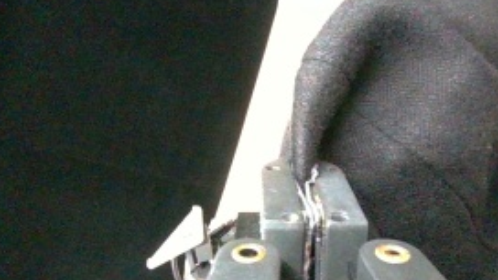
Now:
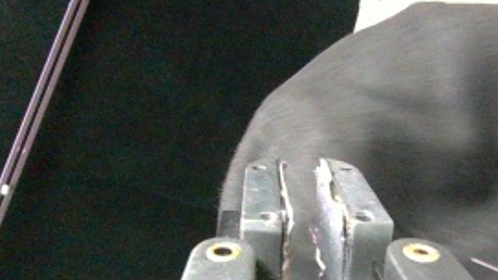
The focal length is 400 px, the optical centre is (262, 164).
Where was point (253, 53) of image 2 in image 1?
[182, 17]
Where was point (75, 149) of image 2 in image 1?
[8, 120]
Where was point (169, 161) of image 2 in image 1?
[107, 128]
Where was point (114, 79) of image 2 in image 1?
[41, 48]
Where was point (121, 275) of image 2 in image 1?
[70, 242]
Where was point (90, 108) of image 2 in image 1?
[19, 79]
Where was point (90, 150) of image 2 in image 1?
[24, 121]
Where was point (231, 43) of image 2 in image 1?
[159, 7]
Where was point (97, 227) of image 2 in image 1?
[40, 198]
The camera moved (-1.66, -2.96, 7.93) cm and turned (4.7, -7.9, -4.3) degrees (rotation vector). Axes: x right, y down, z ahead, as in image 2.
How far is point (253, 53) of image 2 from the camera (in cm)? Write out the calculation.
Match in image 1: (182, 17)
Lens distortion: small
Without the rotation = (182, 17) rotated by (-4.7, 7.9, 4.3) degrees = (249, 52)
Shift in x = 249 − 253 = -4 px, too small to triangulate
Depth ≈ 122.1 cm
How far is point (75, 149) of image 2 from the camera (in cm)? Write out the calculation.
Match in image 1: (8, 120)
Lens distortion: small
Without the rotation = (8, 120) rotated by (-4.7, 7.9, 4.3) degrees = (83, 140)
Shift in y = 140 − 149 = -9 px, too small to triangulate
Depth ≈ 104.3 cm
